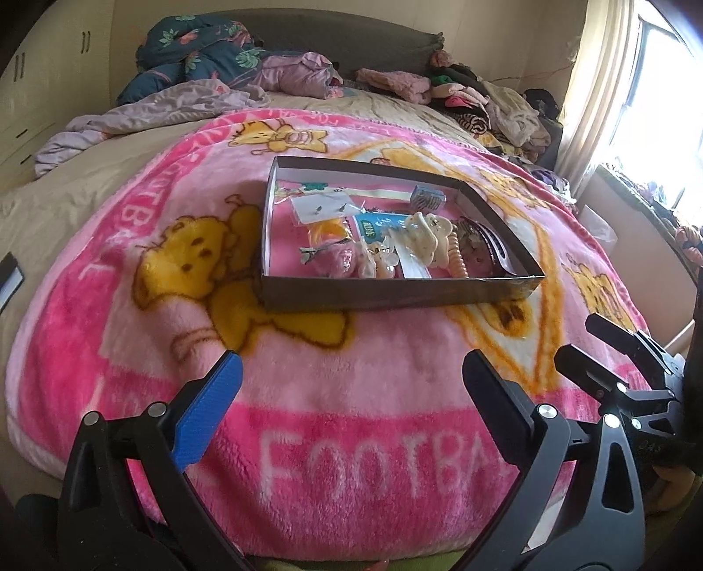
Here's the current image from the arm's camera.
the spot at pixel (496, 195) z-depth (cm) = 50
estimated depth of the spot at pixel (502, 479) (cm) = 15
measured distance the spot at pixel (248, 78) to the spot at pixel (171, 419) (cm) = 134
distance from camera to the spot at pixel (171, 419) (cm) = 6
